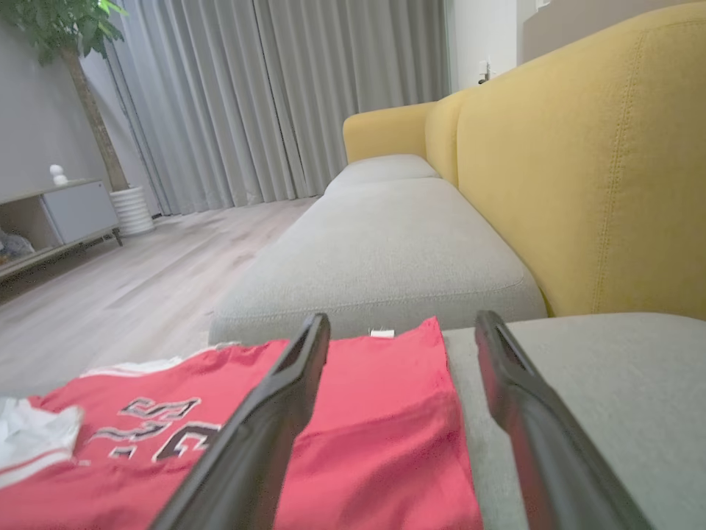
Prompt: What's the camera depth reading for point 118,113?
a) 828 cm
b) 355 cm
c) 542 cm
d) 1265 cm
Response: b

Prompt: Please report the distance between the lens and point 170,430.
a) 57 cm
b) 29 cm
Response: b

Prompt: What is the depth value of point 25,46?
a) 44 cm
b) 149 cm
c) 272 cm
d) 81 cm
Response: c

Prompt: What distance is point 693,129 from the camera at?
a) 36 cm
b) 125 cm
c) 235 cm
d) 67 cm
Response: a

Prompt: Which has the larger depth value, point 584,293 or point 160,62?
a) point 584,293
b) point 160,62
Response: b

